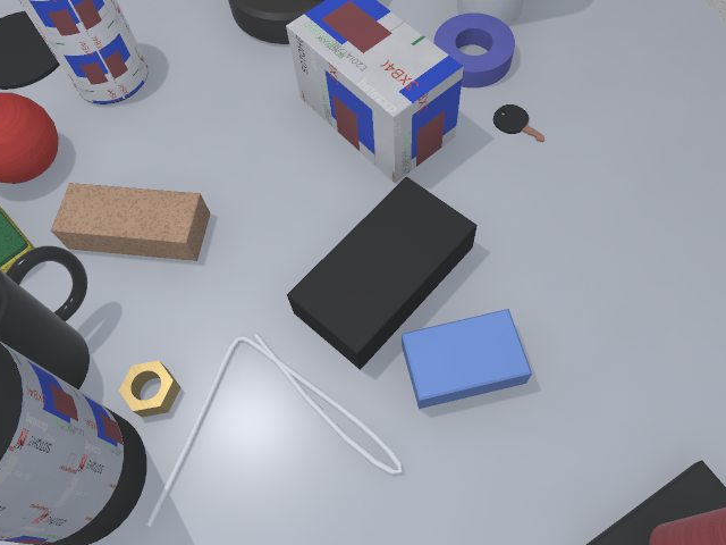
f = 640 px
Measured in 3D, the distance from the box at [382, 270] to the block at [465, 358] is 0.08 metres.
In camera coordinates, the block at [465, 358] has a depth of 0.41 metres.
The real-world distance between point [108, 329] and the nut at [137, 382] is approximately 0.05 metres.
Looking at point [144, 225] and point [41, 451], the camera sits closer to point [41, 451].
